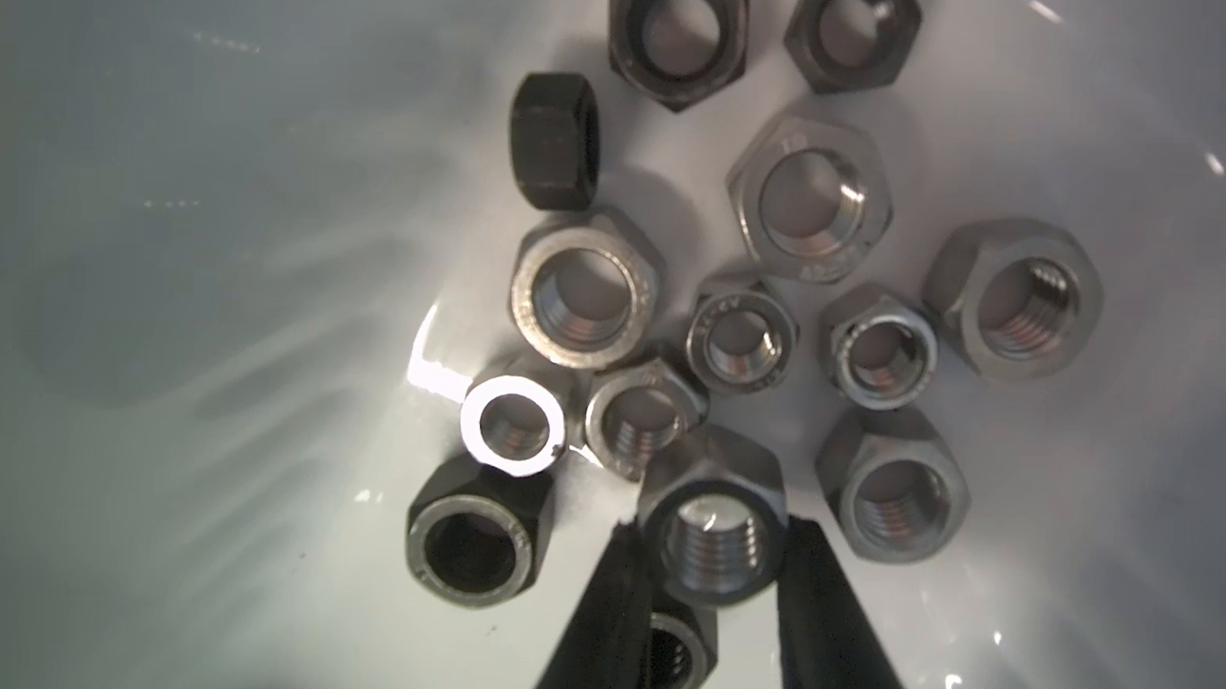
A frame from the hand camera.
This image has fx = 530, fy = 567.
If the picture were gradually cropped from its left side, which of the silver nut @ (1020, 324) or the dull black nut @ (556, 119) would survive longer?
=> the silver nut
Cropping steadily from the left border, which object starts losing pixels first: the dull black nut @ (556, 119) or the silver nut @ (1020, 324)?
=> the dull black nut
